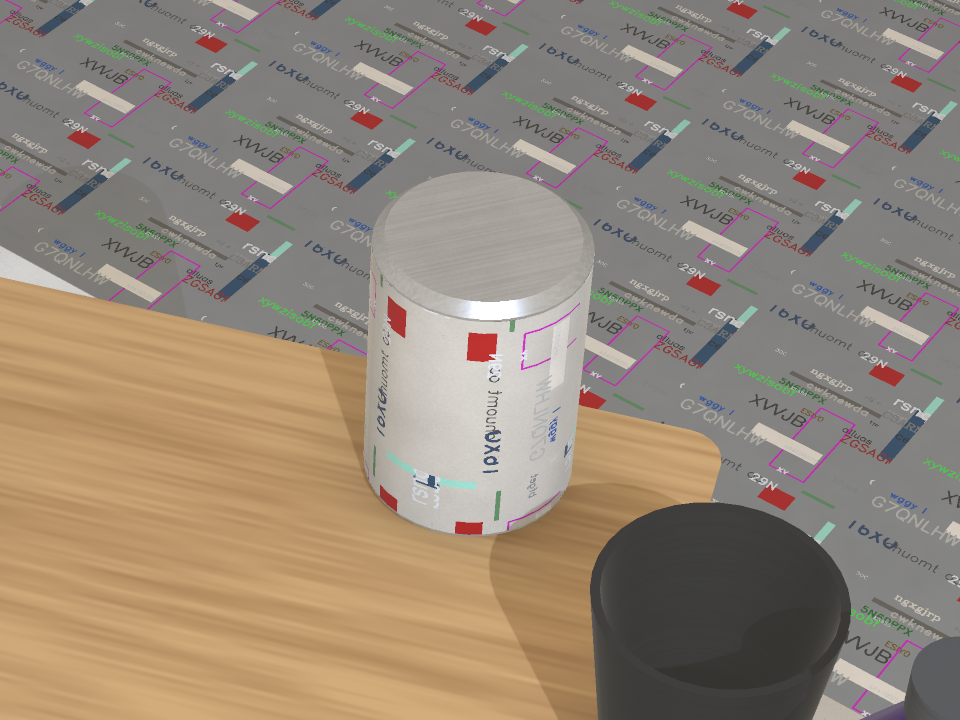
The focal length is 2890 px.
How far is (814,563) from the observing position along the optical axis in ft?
2.884

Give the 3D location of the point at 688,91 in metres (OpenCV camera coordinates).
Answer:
(0.194, -0.250, 2.689)

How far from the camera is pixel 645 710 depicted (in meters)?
0.852

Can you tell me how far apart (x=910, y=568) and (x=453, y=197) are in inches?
53.40

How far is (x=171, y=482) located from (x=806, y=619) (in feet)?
0.814

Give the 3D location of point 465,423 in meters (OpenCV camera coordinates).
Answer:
(-0.005, 0.021, 0.964)

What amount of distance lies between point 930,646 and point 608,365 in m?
1.655

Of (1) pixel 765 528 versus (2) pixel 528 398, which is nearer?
(1) pixel 765 528

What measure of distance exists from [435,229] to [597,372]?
1.455 meters

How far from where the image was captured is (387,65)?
2.693m

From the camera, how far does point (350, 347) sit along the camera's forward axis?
2412mm

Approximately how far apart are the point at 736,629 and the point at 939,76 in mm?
1879

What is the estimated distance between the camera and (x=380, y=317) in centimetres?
95.8

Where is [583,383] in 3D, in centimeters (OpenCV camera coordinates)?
(8.6, 1.9, 239.5)

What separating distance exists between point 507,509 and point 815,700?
16.9 cm

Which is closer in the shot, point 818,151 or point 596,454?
point 596,454

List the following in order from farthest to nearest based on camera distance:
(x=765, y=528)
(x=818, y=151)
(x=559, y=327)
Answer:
1. (x=818, y=151)
2. (x=559, y=327)
3. (x=765, y=528)

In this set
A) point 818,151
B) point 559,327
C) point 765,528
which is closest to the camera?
point 765,528

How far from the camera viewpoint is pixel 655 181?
8.500ft

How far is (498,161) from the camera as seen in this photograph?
8.528 ft

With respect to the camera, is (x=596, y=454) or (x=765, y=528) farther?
(x=596, y=454)

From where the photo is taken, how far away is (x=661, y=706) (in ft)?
2.775

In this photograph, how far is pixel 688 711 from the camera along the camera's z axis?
33.16 inches
